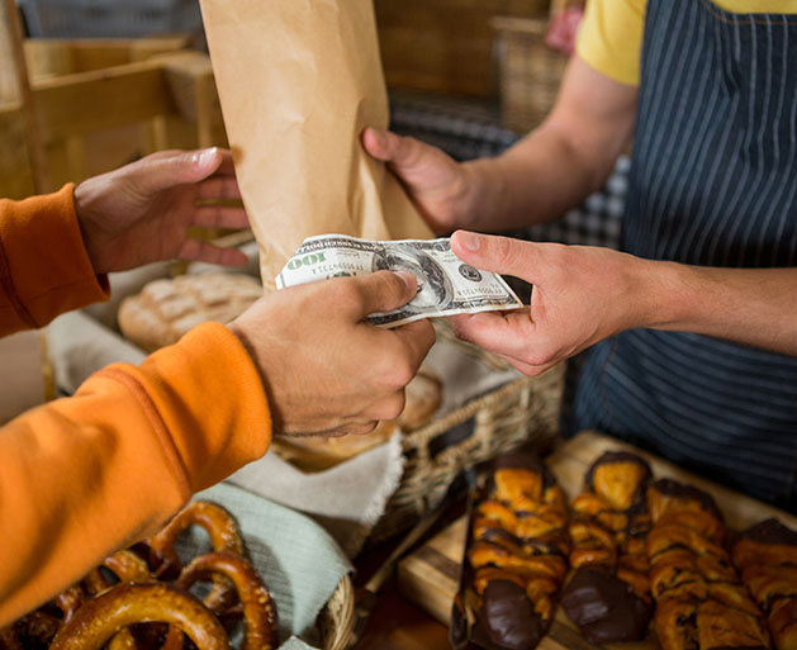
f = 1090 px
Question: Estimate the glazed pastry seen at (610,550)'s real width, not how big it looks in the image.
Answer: 6 cm

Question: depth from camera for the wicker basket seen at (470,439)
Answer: 93 cm

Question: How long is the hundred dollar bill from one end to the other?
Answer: 15 cm

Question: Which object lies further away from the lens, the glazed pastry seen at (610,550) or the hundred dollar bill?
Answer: the glazed pastry

